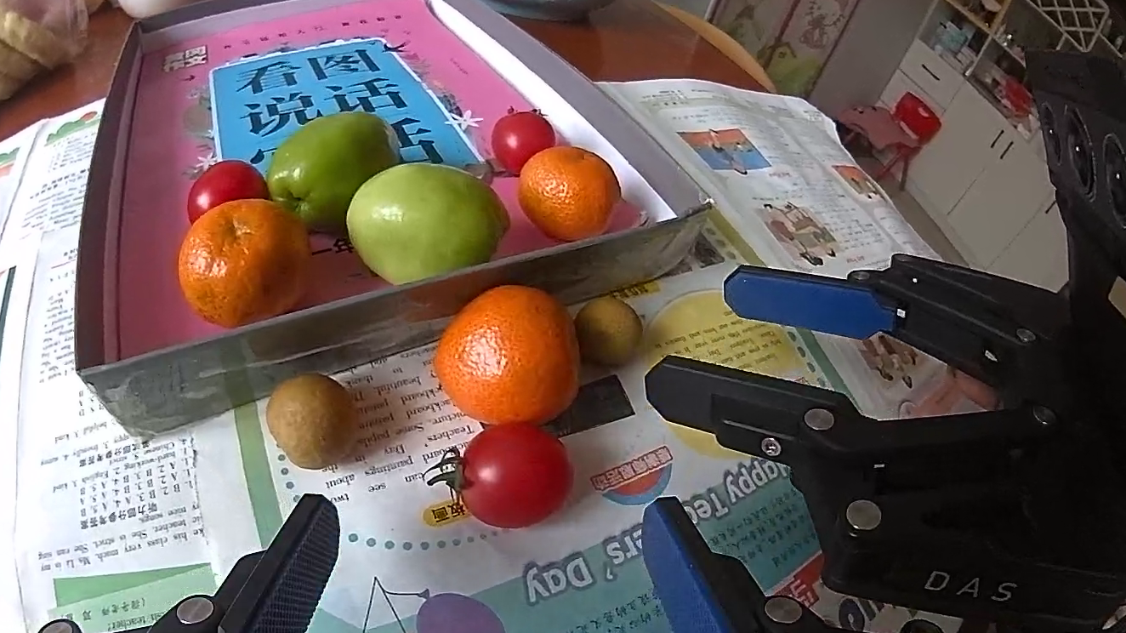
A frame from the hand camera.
Image-space vertical direction needed to move the red tomato @ (515, 474) onto the grey tray @ (371, 327): up or down? Up.
Looking at the gripper camera image, is the red tomato @ (515, 474) narrower than 0.072 m? Yes.
To place the grey tray @ (371, 327) at the horizontal centre of the image, should we move it left or right? Right.
